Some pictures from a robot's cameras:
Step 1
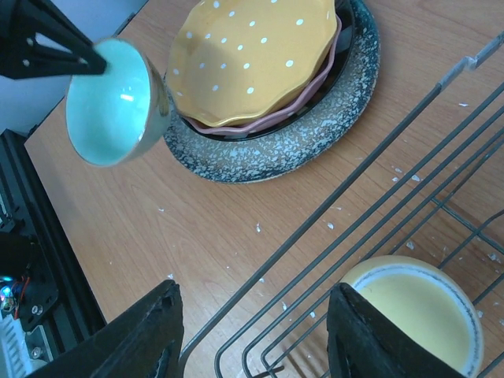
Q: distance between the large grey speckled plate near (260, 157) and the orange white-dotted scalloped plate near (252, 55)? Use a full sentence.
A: The straight-line distance between the large grey speckled plate near (260, 157) and the orange white-dotted scalloped plate near (252, 55) is 10.7 cm.
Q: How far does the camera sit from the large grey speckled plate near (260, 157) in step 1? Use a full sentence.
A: The large grey speckled plate near (260, 157) in step 1 is at a depth of 33.2 cm.
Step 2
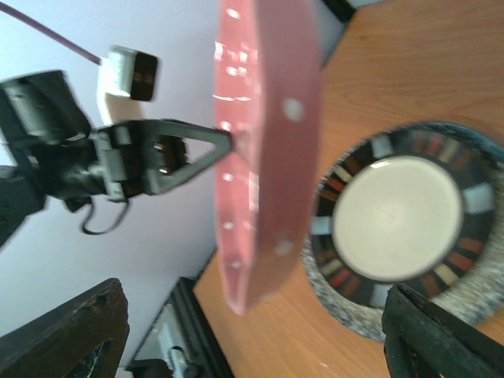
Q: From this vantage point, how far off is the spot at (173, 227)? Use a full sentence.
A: The range from the camera to the spot at (173, 227) is 70.4 cm.
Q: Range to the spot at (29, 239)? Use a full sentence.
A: The photo places the spot at (29, 239) at a depth of 58.5 cm.
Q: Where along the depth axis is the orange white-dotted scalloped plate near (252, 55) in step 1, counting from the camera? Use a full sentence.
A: The orange white-dotted scalloped plate near (252, 55) in step 1 lies at roughly 32.1 cm from the camera.
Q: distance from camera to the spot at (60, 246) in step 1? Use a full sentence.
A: The distance between the lens and the spot at (60, 246) in step 1 is 43.3 cm.
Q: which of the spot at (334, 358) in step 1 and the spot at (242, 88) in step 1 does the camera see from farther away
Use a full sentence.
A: Of the spot at (334, 358) in step 1 and the spot at (242, 88) in step 1, the one with the larger depth is the spot at (242, 88) in step 1.
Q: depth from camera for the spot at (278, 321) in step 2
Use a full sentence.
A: The distance from the camera to the spot at (278, 321) in step 2 is 46.7 cm.
